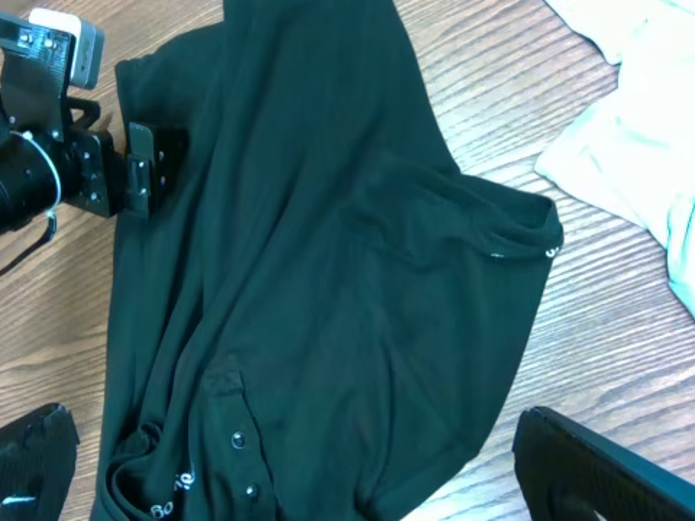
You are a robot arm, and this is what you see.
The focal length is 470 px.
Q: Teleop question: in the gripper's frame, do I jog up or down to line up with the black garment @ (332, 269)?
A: For pointing at the black garment @ (332, 269), the required vertical shift in the gripper's own frame is down.
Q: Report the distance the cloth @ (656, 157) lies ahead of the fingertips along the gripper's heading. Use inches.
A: 9.0 in more.
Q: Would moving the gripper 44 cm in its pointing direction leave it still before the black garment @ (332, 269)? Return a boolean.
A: false
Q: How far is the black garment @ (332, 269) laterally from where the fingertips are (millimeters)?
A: 26 mm right to line up with the black garment @ (332, 269).
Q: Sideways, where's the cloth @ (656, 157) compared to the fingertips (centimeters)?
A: About 23.1 cm right.
